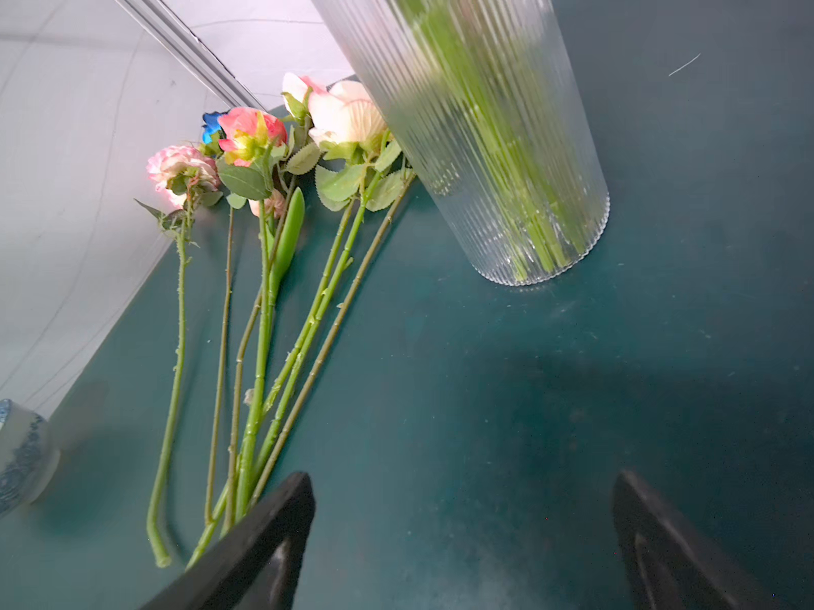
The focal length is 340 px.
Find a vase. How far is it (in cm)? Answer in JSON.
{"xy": [461, 66], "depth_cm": 12.5}
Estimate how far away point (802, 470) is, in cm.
11.1
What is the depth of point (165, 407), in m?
0.317
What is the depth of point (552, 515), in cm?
13.7
